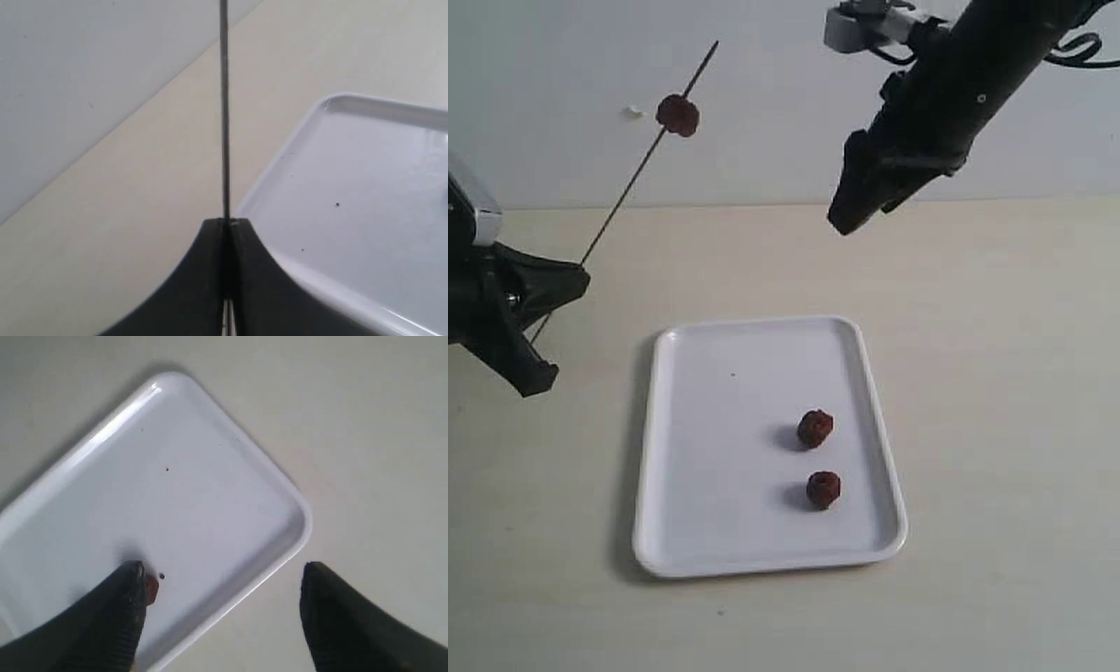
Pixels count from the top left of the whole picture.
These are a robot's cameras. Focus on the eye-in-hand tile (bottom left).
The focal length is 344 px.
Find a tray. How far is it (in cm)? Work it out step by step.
Position in the image: (209, 511)
Edge pixels: (40, 625), (249, 435)
Span in the image = √((249 − 40)² + (625 − 435)²) = 282 px
Physical span ≈ 24.3 cm
Depth = focal length × physical span / span in the image = 344 × 24.3 / 282 = 29.6 cm
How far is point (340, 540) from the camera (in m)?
0.271
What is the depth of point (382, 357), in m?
0.290
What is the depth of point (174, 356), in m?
0.312
